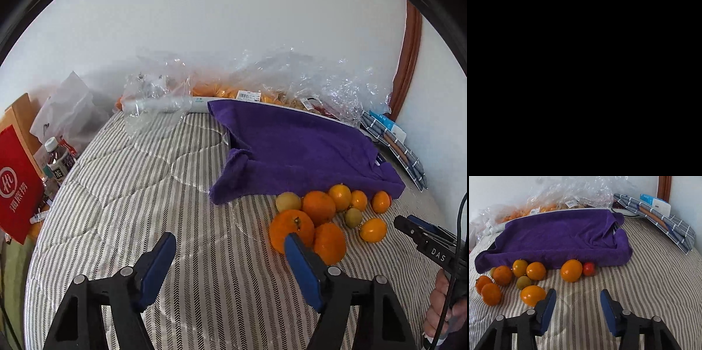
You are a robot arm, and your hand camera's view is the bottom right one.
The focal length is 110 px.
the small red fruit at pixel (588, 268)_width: 2.0 cm
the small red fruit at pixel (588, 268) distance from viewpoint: 16.4 cm
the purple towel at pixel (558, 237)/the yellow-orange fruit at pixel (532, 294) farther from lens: the purple towel
